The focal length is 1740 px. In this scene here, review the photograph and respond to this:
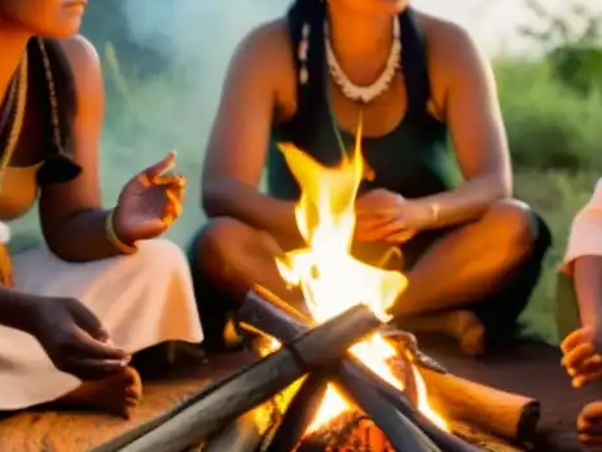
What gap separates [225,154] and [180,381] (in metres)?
0.75

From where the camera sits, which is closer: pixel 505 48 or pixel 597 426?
pixel 597 426

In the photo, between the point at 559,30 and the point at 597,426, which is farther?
the point at 559,30

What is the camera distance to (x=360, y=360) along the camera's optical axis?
4184 millimetres

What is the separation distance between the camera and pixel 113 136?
326 inches

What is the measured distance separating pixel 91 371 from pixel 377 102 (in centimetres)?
173

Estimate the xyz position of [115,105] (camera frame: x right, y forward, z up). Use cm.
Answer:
(-90, 851, 59)

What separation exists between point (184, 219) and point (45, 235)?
7.39ft

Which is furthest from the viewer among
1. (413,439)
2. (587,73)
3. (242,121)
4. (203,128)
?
(587,73)

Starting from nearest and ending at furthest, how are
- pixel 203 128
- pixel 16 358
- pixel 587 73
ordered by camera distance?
1. pixel 16 358
2. pixel 203 128
3. pixel 587 73

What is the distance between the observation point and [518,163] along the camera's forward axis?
29.1 feet

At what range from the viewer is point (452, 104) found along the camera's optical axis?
18.6 ft

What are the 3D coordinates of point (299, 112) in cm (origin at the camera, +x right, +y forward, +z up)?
(0, 572, 37)

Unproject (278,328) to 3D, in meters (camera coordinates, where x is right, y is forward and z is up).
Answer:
(-0.05, 4.26, -0.25)

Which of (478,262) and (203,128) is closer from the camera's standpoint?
(478,262)

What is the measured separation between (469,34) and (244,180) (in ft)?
2.88

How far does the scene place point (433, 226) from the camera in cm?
553

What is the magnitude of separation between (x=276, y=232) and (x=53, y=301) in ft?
4.33

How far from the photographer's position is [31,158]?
16.4 ft

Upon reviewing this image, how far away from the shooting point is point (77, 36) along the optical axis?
16.7ft

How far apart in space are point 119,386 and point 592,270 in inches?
53.0

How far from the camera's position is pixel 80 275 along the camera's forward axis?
4.99 metres

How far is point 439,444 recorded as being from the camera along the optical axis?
410cm
